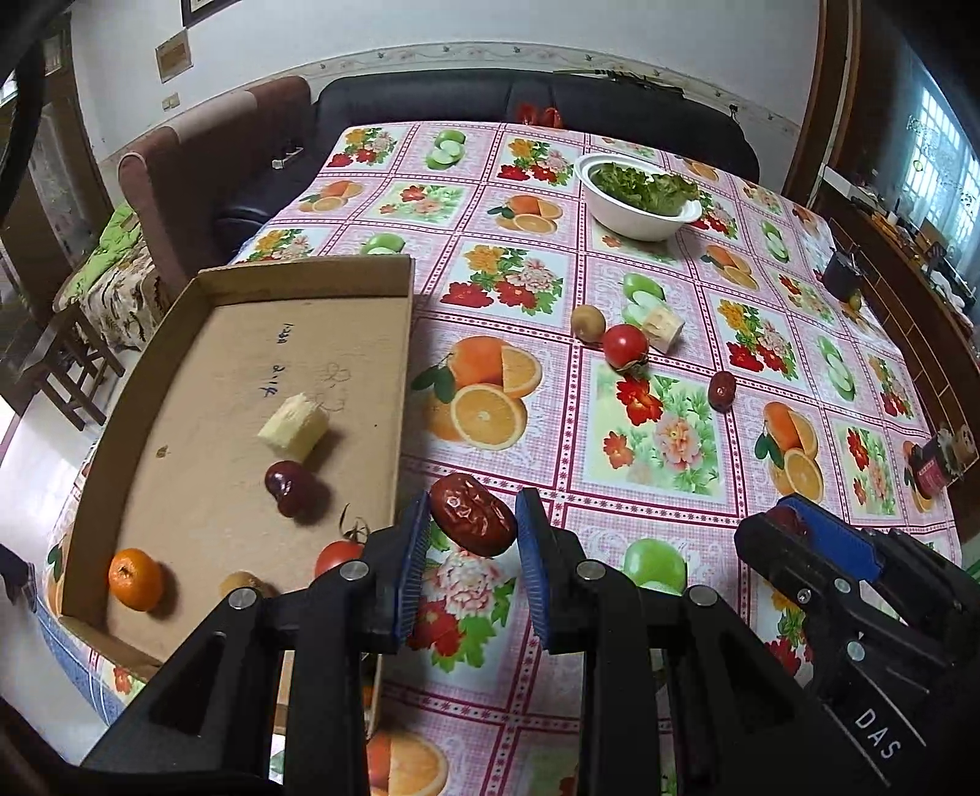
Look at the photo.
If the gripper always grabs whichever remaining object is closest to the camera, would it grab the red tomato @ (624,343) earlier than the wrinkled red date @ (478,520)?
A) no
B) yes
A)
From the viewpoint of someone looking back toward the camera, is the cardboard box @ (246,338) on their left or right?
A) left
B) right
B)
